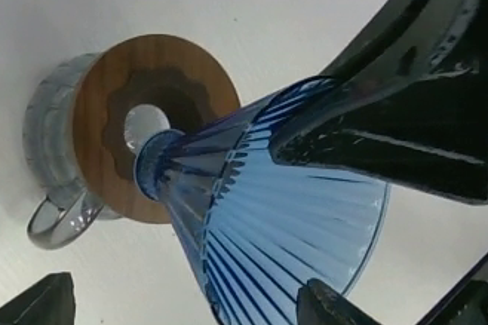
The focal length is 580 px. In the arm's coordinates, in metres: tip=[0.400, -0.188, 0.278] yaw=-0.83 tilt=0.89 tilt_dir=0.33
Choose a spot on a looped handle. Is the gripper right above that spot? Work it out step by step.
Looped handle: pixel (57, 226)
Spot straight below the gripper: (28, 227)
Gap right in the image ≈ 0.009 m
Gap up in the image ≈ 0.003 m
Image right, in the arm's axes = (cos(yaw), sin(yaw)) = (cos(-0.83), sin(-0.83)) = (0.675, -0.738)
Image up, in the arm's axes = (-sin(yaw), cos(yaw)) = (0.738, 0.675)
Move = gap right × image right + gap up × image up = 0.009 × (0.675, -0.738) + 0.003 × (0.738, 0.675) = (0.008, -0.005) m
Target = tip + move = (0.400, -0.188) + (0.008, -0.005) = (0.408, -0.193) m
Distance to move = √(0.008² + (-0.005)²) = 0.009 m
Lined up (within 0.02 m)? 0.009 < 0.02, so yes
